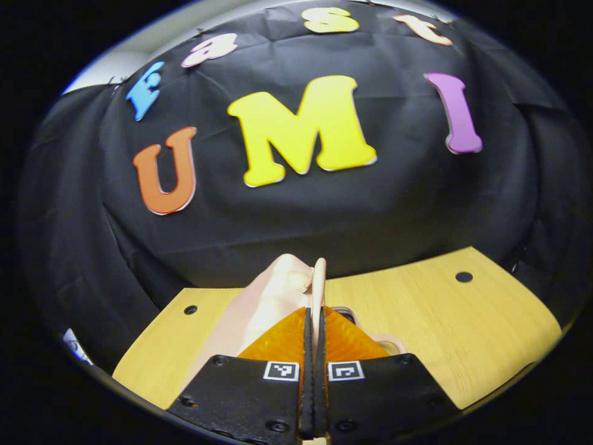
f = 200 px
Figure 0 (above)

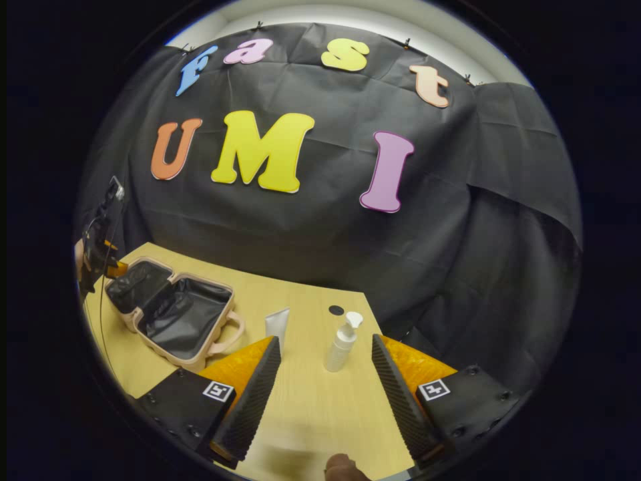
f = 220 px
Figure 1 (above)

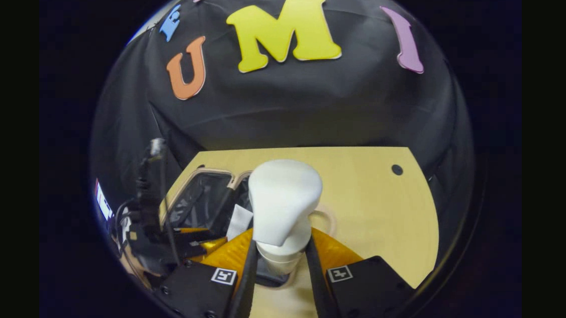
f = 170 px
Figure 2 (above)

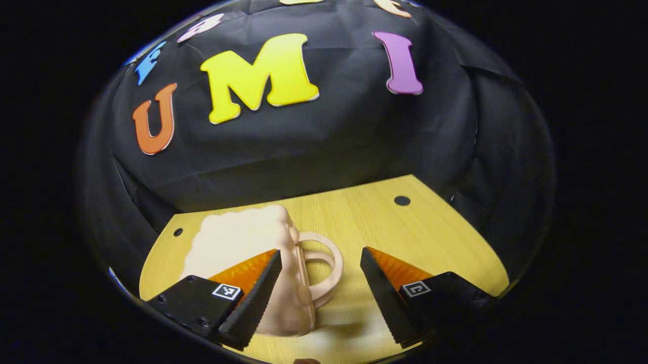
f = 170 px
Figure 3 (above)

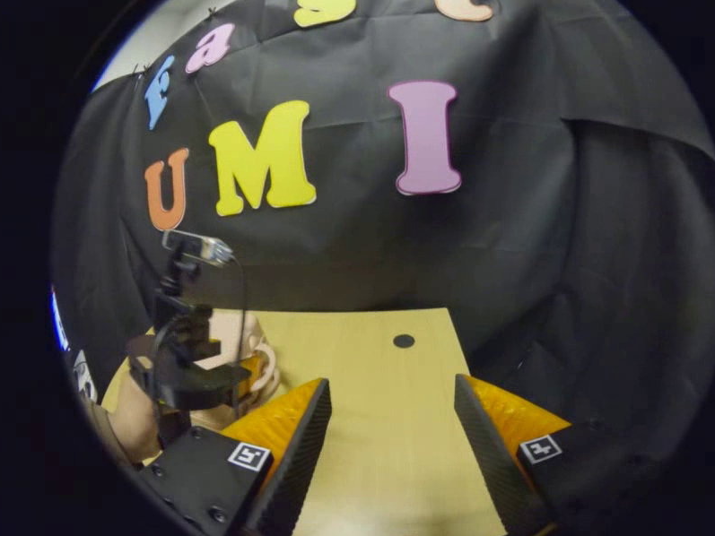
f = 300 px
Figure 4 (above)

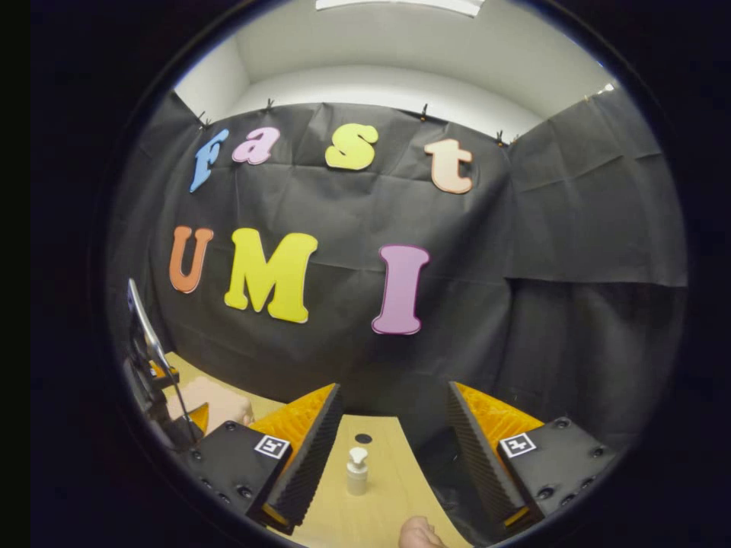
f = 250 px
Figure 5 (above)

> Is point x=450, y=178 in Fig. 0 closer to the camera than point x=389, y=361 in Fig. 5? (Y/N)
Y.
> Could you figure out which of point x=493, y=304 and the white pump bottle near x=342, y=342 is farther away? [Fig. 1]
Point x=493, y=304.
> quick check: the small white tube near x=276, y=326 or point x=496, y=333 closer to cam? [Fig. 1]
The small white tube near x=276, y=326.
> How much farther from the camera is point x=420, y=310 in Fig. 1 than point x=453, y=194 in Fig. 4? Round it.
24 cm.
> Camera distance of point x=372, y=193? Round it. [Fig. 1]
About 74 cm.
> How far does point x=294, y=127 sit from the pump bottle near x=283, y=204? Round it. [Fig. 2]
About 58 cm.
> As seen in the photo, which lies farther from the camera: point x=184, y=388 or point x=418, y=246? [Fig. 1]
Point x=418, y=246.
